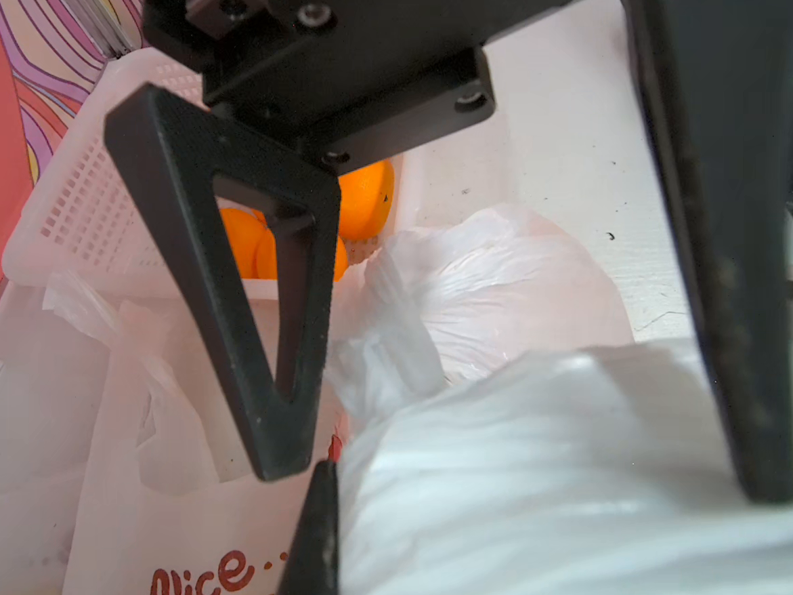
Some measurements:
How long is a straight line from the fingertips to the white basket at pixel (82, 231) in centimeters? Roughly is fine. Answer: 43 centimeters
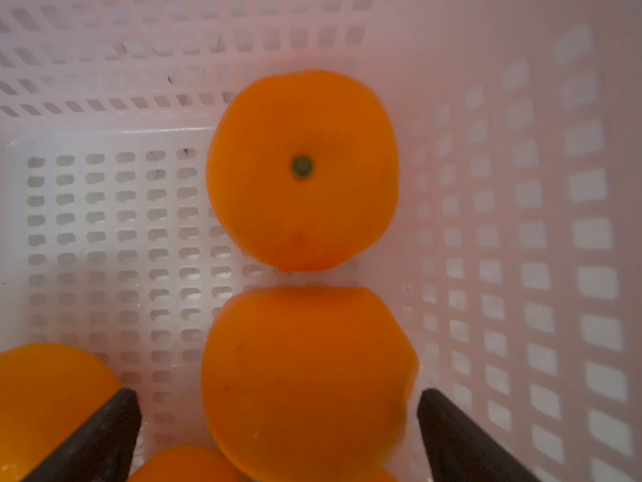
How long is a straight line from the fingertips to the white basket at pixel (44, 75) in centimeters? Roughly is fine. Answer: 15 centimeters
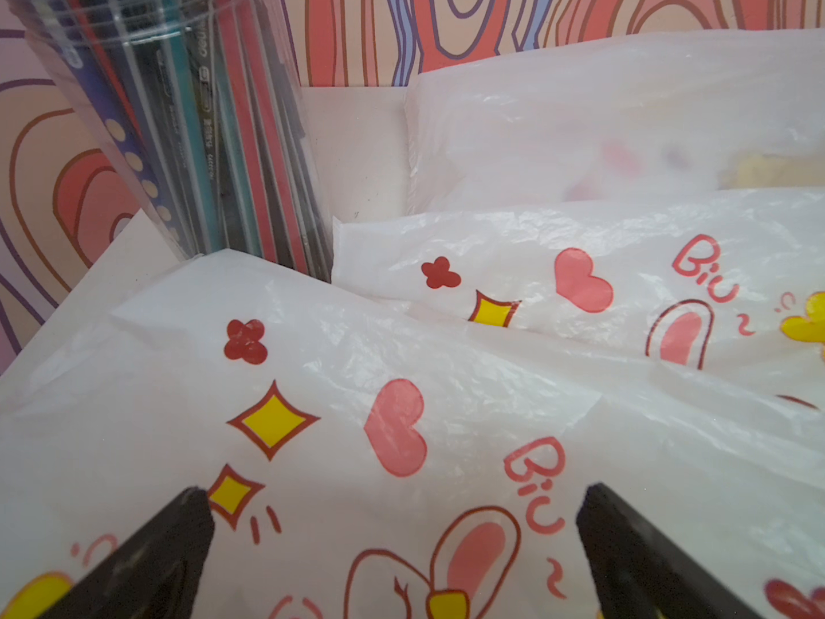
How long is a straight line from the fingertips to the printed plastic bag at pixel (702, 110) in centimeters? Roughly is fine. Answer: 31 centimeters
